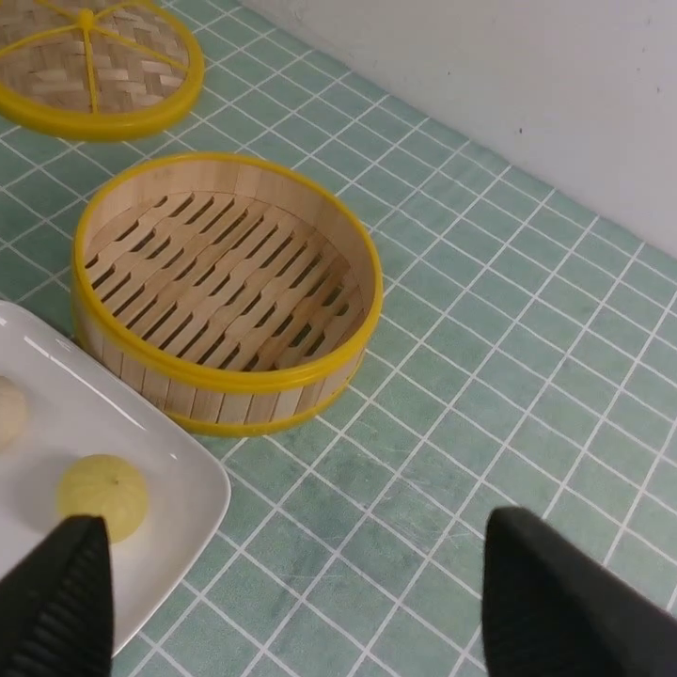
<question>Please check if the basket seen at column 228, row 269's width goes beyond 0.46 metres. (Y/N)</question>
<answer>N</answer>
